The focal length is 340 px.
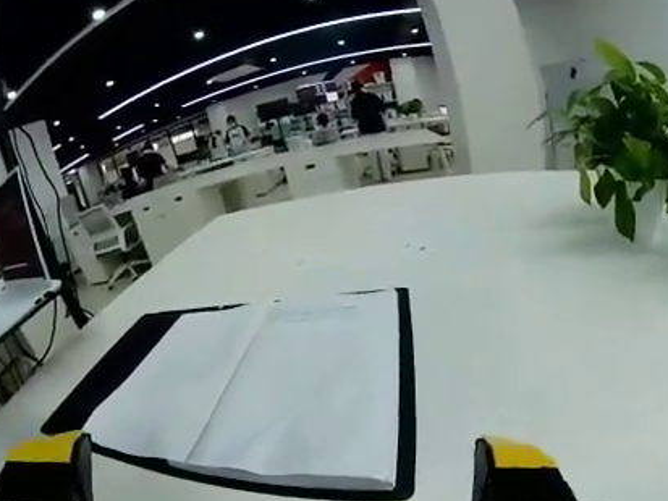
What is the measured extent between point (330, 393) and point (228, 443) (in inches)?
4.28

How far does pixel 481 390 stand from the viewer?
0.288m

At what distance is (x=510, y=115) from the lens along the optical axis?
2.395 m

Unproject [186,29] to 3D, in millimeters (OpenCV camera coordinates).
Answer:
(-1769, -3054, 3577)

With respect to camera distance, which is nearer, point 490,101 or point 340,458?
point 340,458

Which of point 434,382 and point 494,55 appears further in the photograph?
point 494,55

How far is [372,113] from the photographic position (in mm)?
4384

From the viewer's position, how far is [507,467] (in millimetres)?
73

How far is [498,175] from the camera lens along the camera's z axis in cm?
104.3

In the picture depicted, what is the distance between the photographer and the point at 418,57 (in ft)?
19.797

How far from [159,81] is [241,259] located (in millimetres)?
5414

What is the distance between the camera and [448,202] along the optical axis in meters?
0.842

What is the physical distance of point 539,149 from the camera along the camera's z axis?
2466 millimetres

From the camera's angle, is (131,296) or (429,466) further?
(131,296)

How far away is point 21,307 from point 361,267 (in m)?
0.640

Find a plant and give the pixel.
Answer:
(634,134)

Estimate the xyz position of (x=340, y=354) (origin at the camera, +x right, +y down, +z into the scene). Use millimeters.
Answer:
(9, 113, 362)

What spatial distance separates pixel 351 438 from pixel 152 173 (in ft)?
17.723
